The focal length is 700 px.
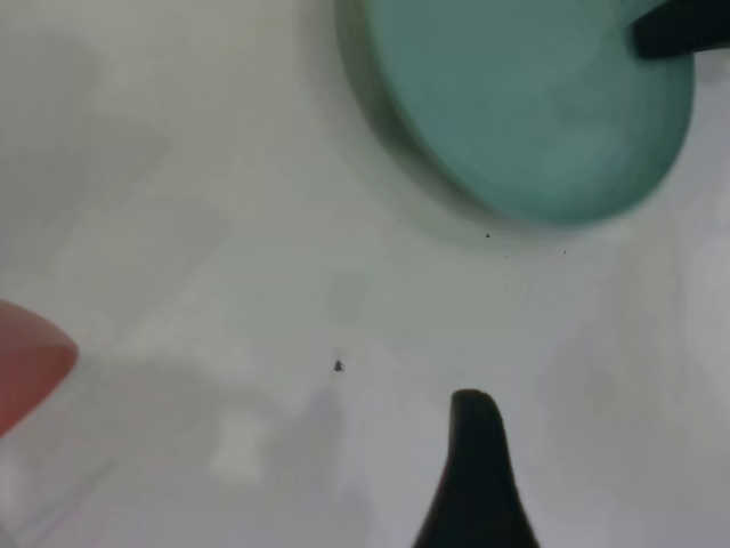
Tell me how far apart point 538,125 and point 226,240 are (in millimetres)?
179

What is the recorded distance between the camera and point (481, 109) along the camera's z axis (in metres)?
0.358

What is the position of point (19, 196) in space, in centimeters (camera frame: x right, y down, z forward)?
(-13.4, -3.3, 26.9)

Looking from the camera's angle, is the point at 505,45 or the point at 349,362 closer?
the point at 349,362

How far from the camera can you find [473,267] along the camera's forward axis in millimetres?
350

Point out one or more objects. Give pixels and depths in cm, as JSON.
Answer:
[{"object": "green plate", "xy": [513, 102], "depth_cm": 36.7}]

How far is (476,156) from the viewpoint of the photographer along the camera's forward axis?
0.351 metres

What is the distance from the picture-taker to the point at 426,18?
349 millimetres

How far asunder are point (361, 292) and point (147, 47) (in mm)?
139

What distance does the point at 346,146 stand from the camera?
0.330 meters

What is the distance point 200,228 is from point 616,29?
0.263m

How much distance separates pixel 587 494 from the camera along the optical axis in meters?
0.355

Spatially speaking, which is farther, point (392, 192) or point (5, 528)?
point (392, 192)

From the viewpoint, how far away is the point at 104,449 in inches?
10.49

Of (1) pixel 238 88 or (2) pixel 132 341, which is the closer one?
(2) pixel 132 341

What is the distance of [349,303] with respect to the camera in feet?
1.041

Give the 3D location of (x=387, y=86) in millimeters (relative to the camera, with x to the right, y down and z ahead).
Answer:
(7, -95, 339)

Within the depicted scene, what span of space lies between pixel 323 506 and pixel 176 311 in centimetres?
10.2
